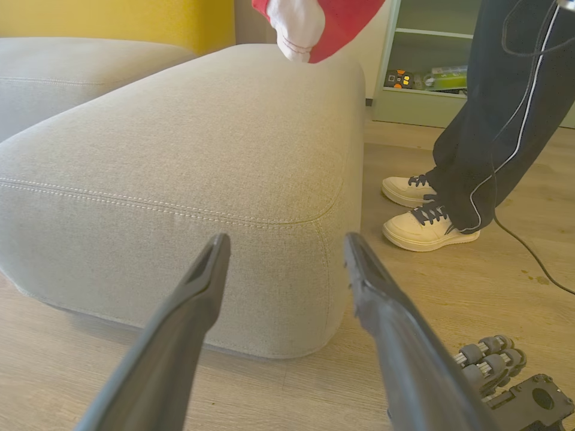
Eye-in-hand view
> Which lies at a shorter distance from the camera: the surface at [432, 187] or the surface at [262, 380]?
the surface at [262, 380]
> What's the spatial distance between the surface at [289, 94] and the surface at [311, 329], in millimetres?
approximately 420 mm
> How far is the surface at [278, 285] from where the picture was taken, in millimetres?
approximately 340 mm
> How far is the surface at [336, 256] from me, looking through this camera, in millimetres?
approximately 349 mm
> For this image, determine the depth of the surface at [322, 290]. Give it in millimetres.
approximately 356 mm
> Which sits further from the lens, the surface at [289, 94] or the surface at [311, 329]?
the surface at [289, 94]
